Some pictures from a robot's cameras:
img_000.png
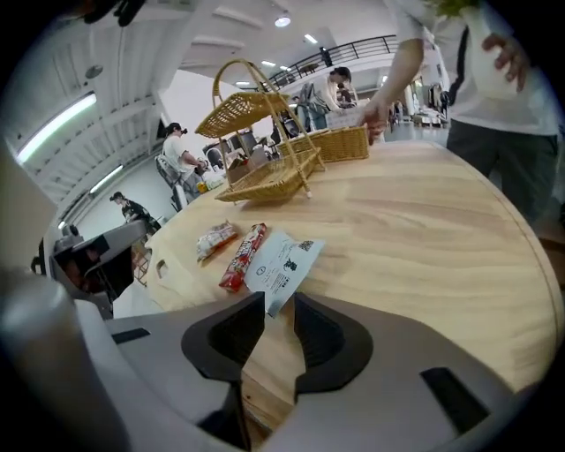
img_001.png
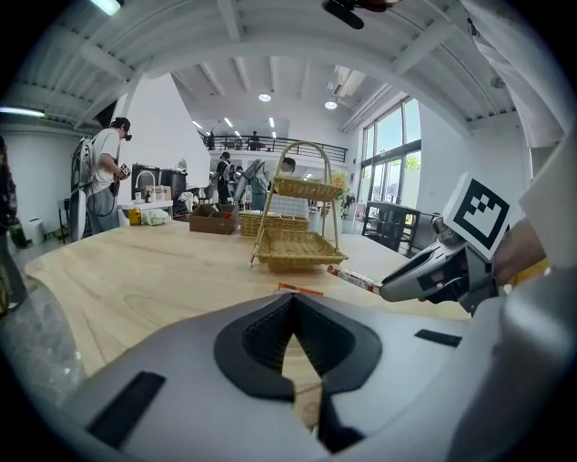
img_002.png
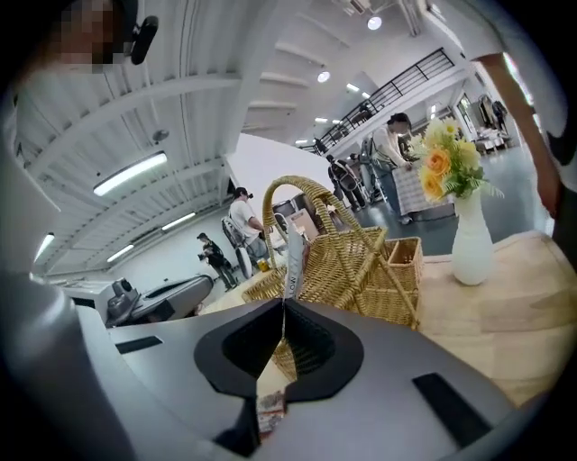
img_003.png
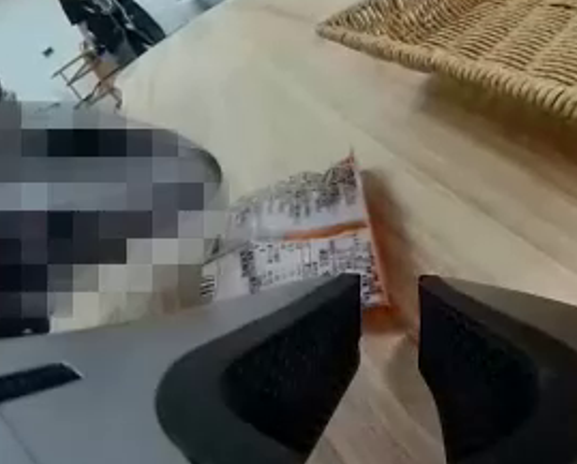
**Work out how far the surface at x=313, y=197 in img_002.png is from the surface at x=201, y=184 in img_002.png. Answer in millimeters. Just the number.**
3988

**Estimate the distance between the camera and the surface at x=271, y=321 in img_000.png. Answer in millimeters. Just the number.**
109

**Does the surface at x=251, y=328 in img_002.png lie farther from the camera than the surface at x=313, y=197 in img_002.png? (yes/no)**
No.

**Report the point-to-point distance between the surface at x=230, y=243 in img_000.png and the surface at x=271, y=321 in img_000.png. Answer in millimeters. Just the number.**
163

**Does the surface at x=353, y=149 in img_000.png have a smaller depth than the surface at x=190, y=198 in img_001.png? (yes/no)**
Yes.

